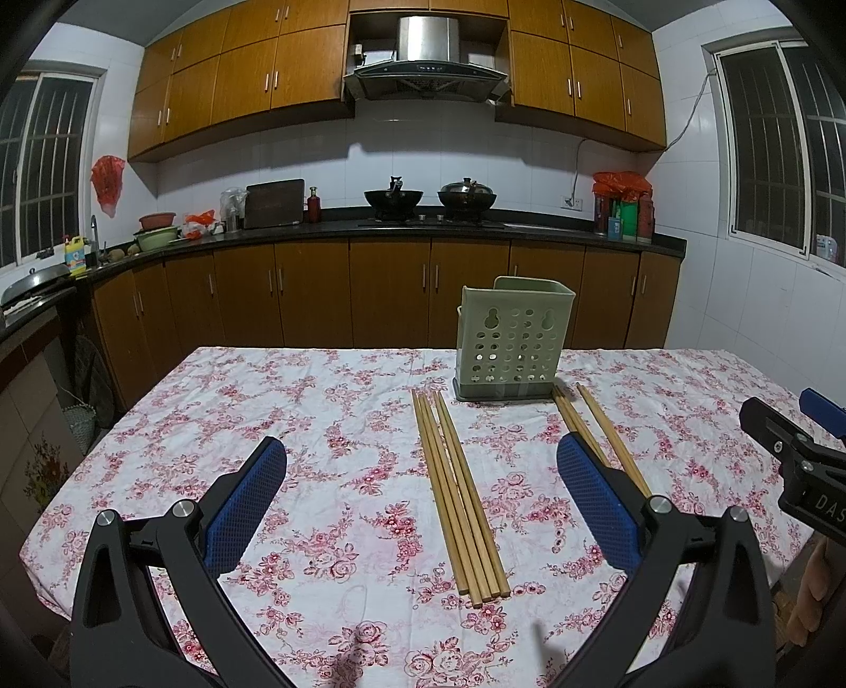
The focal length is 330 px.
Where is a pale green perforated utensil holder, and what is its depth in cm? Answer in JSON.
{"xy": [512, 338], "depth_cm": 37.2}
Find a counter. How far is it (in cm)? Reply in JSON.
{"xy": [391, 228], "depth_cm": 143.6}
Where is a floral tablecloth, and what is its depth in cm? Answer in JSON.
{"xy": [318, 424], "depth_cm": 34.9}
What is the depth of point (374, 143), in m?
1.75
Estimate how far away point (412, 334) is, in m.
1.64
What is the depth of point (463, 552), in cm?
20.6
